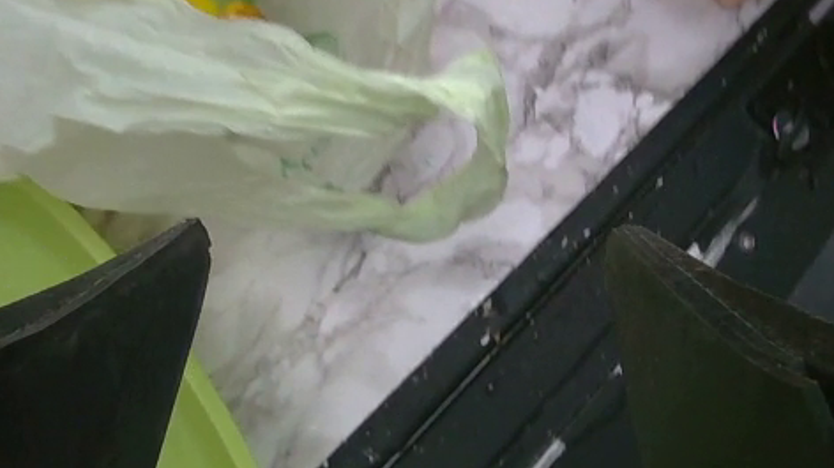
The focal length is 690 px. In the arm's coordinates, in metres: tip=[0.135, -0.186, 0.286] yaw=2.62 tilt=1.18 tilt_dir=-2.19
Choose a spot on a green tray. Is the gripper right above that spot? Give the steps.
Green tray: pixel (13, 242)
Where the gripper would land: (317, 321)
Error right in the picture ~ -0.168 m
Error up in the picture ~ 0.038 m
Picture right, in the arm's axes = (cos(yaw), sin(yaw)) = (cos(2.62), sin(2.62)) = (-0.867, 0.498)
Picture up, in the arm's axes = (-sin(yaw), cos(yaw)) = (-0.498, -0.867)
Move = error right * picture right + error up * picture up = -0.168 * (-0.867, 0.498) + 0.038 * (-0.498, -0.867) = (0.127, -0.117) m
New position = tip + move = (0.135, -0.186) + (0.127, -0.117) = (0.262, -0.303) m
Distance to move = sqrt(0.127**2 + (-0.117)**2) = 0.173 m
Lined up (within 0.02 m)? 0.173 >= 0.02, so no
